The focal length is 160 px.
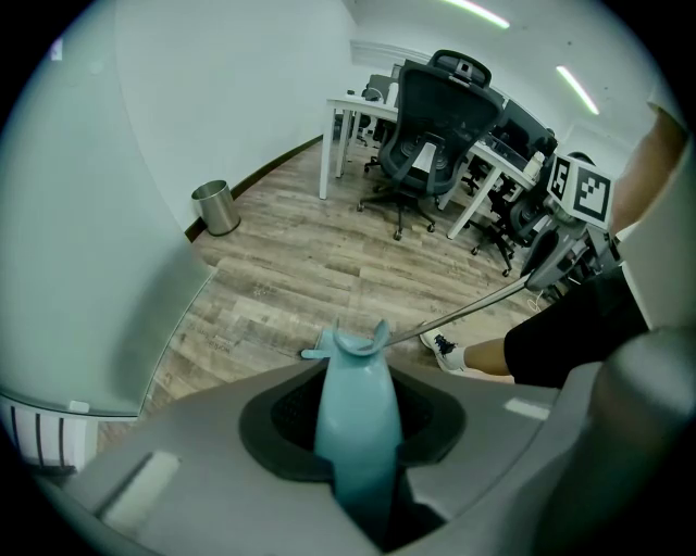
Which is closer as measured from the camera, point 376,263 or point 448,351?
point 448,351

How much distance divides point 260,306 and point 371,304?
54.3 centimetres

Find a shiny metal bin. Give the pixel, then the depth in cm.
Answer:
(216, 206), 76.5 cm

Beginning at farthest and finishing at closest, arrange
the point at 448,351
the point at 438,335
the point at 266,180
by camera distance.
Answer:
the point at 266,180, the point at 438,335, the point at 448,351

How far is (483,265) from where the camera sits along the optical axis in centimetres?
115.7

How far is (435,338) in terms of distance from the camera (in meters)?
0.687

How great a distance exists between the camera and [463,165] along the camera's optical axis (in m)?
1.100

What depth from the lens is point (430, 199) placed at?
1.629 meters

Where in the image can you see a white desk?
(349, 110)

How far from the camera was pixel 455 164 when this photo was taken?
73.4cm

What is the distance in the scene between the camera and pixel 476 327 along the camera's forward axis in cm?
82.5

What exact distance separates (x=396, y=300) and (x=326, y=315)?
0.377 m

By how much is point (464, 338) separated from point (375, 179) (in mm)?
1712

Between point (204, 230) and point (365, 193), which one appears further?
point (365, 193)

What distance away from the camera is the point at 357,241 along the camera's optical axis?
3.422 ft

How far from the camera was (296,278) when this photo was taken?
829 mm

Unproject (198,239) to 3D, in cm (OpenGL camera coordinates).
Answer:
(-100.0, 26.2, -86.4)

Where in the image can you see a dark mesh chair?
(435,130)

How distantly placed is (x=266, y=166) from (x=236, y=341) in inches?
63.62

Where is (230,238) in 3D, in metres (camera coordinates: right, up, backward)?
(-0.750, 0.256, -0.906)
